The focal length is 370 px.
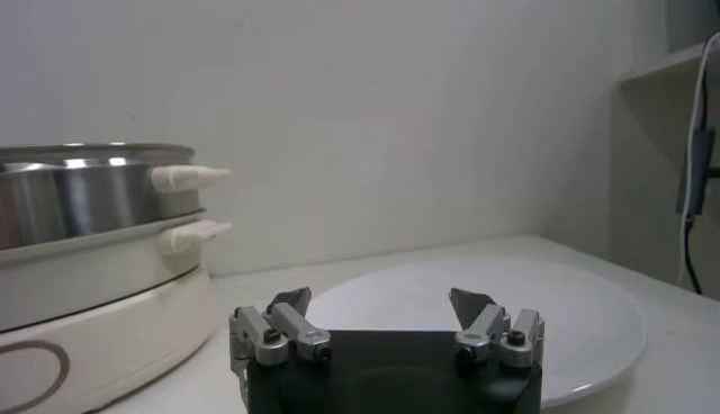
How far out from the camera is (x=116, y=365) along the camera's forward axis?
310mm

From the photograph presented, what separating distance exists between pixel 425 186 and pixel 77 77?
0.678m

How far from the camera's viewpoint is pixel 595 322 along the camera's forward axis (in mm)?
323

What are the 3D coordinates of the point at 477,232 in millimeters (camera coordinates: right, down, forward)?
(229, 48, 744)

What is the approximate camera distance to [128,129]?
68.4 cm

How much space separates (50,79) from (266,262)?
516 millimetres

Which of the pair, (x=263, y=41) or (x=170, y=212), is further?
(x=263, y=41)

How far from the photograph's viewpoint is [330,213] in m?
0.717

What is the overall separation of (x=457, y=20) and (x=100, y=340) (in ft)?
2.355

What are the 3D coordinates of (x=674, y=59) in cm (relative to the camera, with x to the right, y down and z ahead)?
(49.8, -24.0, 58.7)

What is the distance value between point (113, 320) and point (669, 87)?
0.986 m

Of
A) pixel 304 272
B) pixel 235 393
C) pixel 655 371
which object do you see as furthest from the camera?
pixel 304 272

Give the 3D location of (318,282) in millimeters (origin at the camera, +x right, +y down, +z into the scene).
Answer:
(-74, 121, 601)

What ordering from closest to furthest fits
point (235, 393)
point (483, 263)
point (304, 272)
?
point (235, 393) → point (483, 263) → point (304, 272)

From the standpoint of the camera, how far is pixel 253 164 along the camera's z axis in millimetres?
698

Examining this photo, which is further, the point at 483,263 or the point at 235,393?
the point at 483,263

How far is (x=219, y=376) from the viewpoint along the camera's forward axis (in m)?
0.348

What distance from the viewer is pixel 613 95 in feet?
2.389

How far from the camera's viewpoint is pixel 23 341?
0.897 ft

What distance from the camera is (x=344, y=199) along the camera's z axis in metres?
0.716

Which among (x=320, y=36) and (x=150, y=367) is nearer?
(x=150, y=367)

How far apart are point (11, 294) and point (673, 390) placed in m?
0.479

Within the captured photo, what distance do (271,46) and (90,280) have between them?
1.708ft
